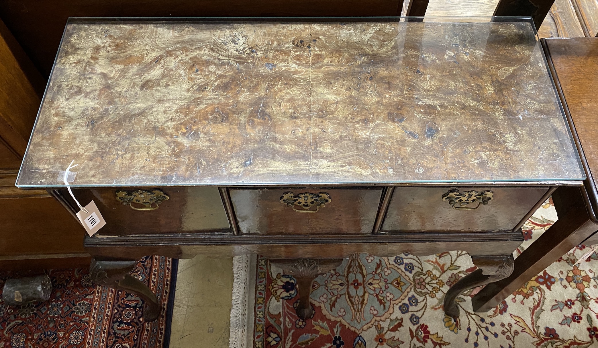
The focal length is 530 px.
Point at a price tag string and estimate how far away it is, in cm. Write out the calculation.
Pixel: (69, 187)
Endpoints: (67, 167), (85, 213)
Size in pixels = sqrt((85 - 67)**2 + (213 - 167)**2) = 49 px
Actual size ~ 7.4 cm
Depth = focal length * actual size / size in pixels = 530 * 7.4 / 49 = 80.0 cm
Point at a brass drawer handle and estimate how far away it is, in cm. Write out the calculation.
Pixel: (142, 199)
Endpoints: (116, 198), (167, 199)
Size in pixels = sqrt((167 - 116)**2 + (199 - 198)**2) = 51 px
Actual size ~ 8.2 cm
Depth = focal length * actual size / size in pixels = 530 * 8.2 / 51 = 85.2 cm
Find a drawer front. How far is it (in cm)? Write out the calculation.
Pixel: (456, 213)
Endpoints: (387, 213), (536, 202)
Size in pixels = sqrt((536 - 387)**2 + (213 - 202)**2) = 149 px
Actual size ~ 24.9 cm
Depth = focal length * actual size / size in pixels = 530 * 24.9 / 149 = 88.6 cm
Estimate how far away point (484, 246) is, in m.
0.98
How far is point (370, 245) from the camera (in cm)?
97.5
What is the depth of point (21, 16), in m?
1.00
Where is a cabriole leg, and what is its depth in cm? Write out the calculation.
Pixel: (305, 278)
Endpoints: (298, 316), (309, 258)
Size in pixels = sqrt((309 - 298)**2 + (316 - 258)**2) = 59 px
Actual size ~ 11.4 cm
Depth = focal length * actual size / size in pixels = 530 * 11.4 / 59 = 102.4 cm
